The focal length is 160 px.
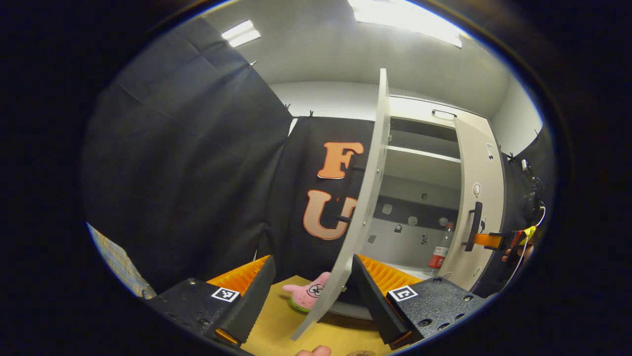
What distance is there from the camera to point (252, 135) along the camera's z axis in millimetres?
818

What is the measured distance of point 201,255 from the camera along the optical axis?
0.52m

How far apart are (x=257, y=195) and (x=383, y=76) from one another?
89.2cm

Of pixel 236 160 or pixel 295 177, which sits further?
pixel 295 177

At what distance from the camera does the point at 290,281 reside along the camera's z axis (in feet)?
2.69

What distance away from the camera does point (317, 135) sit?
3.658 feet

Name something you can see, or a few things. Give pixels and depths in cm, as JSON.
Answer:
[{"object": "cabinet", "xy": [419, 165], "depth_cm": 50.4}, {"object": "bottle", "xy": [438, 249], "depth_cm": 34.9}]

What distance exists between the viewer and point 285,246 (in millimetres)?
970

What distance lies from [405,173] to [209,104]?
0.95 meters

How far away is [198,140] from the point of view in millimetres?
517

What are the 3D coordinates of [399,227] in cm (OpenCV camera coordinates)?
(37.4, 23.4, 60.4)

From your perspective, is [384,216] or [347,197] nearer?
[384,216]

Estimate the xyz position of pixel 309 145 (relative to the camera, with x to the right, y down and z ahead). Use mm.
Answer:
(-38, -290, 1107)

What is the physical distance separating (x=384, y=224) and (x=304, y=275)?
0.68 meters

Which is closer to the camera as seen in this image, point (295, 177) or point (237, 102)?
point (237, 102)

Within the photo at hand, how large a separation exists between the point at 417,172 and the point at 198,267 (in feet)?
3.68

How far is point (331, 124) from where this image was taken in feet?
3.66

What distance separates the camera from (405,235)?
0.58 m
